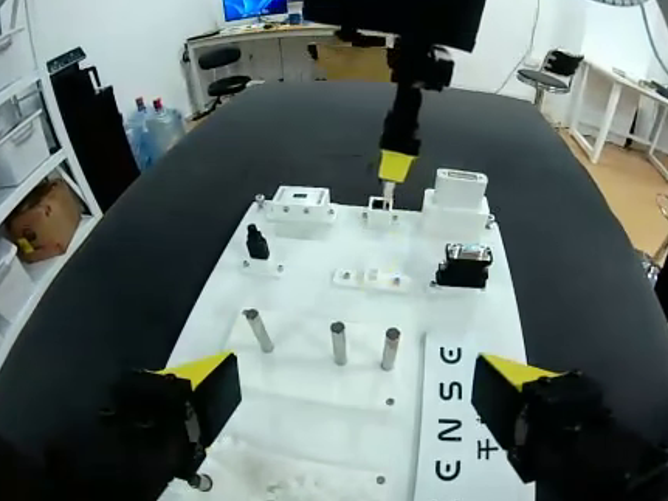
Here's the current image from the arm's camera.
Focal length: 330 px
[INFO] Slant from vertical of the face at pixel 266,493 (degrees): 69
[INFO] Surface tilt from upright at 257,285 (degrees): 90
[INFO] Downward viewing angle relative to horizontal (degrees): 44
